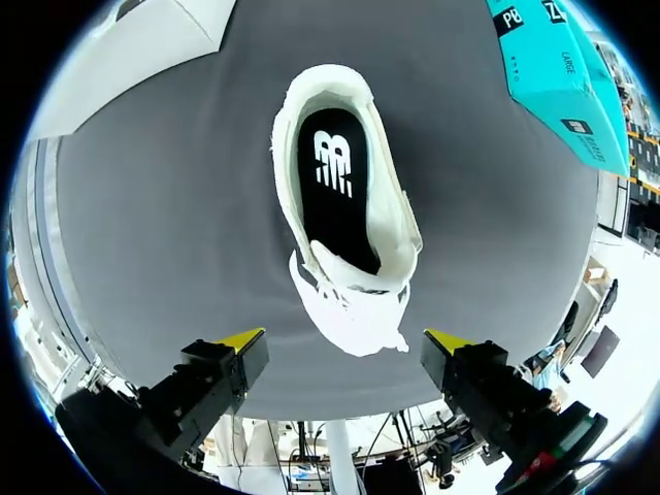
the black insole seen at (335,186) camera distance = 18cm.
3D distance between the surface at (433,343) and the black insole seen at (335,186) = 14cm.
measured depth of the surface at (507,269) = 31cm.
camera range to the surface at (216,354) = 6cm.
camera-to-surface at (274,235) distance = 23cm.
